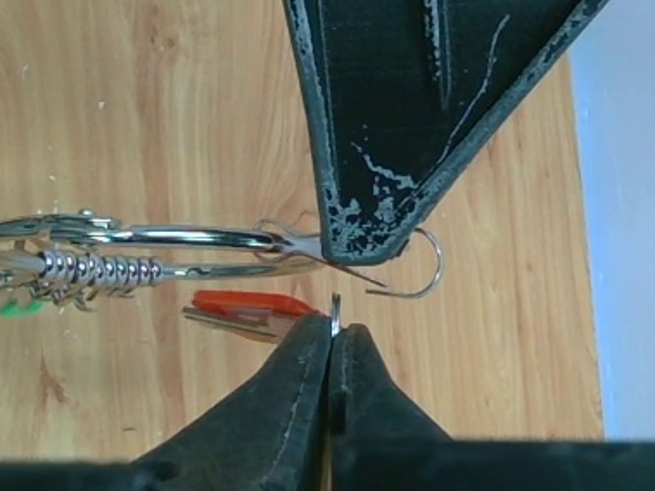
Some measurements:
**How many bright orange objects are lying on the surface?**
There is one bright orange object.

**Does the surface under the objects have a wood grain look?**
Yes, it does.

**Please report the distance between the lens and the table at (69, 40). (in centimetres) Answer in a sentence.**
It's about 38.1cm away.

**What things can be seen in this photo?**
A wooden surface, shiny metal tools, a metal hook, an orange clip-like object and dark gripper parts are in view.

